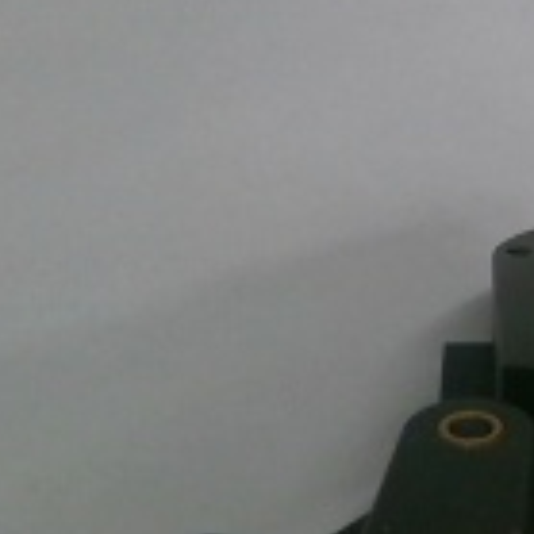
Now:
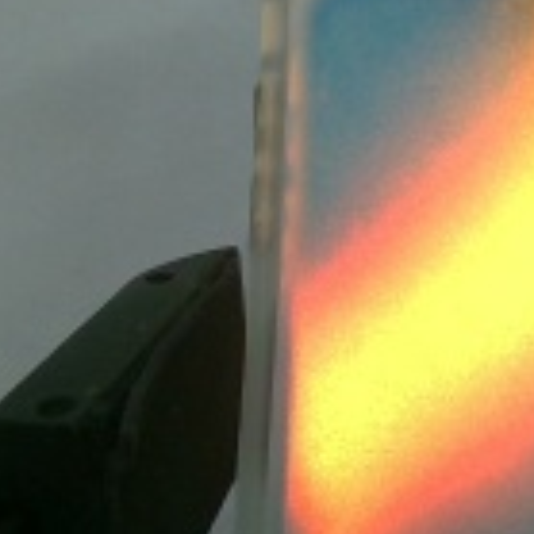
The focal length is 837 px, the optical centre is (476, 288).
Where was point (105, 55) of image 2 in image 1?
out of view
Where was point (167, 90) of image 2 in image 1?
out of view
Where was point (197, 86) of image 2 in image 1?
out of view
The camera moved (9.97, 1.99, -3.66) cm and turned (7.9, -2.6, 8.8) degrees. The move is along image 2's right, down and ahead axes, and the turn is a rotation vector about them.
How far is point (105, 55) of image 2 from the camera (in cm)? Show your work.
Same point in image 1: out of view, so can't triangulate
Estimated depth ≈ 17.1 cm
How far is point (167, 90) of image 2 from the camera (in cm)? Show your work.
Same point in image 1: out of view, so can't triangulate
Estimated depth ≈ 17.0 cm
